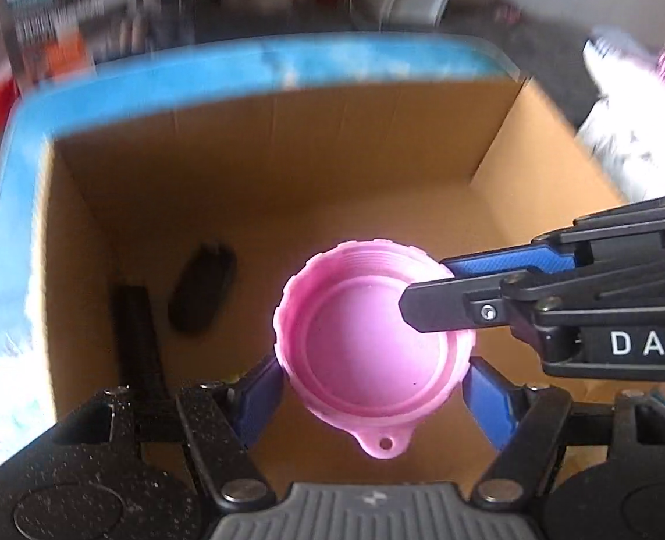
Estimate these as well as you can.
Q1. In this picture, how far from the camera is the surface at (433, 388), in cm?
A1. Looks like 13.4 centimetres.

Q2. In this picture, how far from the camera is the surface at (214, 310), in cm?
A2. Looks like 26.4 centimetres.

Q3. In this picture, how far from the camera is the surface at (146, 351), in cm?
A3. Looks like 23.7 centimetres.

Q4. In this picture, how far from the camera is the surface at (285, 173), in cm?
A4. Looks like 27.6 centimetres.

